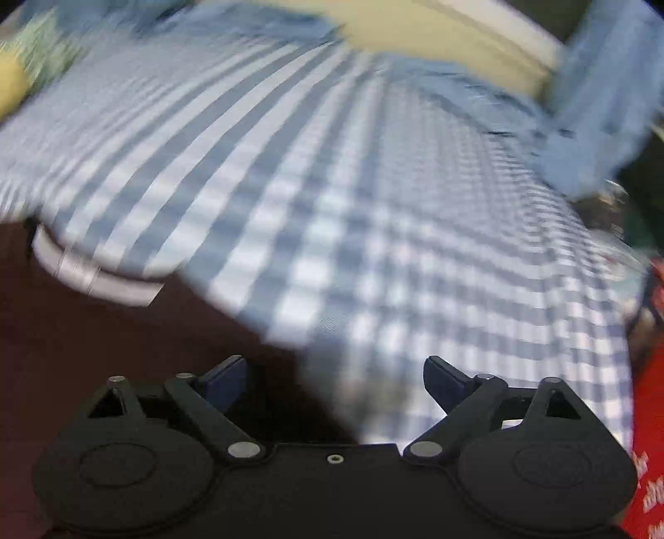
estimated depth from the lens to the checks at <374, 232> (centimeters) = 33.3
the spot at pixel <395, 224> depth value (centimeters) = 34.9
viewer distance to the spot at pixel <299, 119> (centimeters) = 42.0
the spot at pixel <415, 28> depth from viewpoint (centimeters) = 65.7
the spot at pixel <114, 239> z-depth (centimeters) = 24.2
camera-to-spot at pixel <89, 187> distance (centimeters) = 26.2
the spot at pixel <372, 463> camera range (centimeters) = 5.2
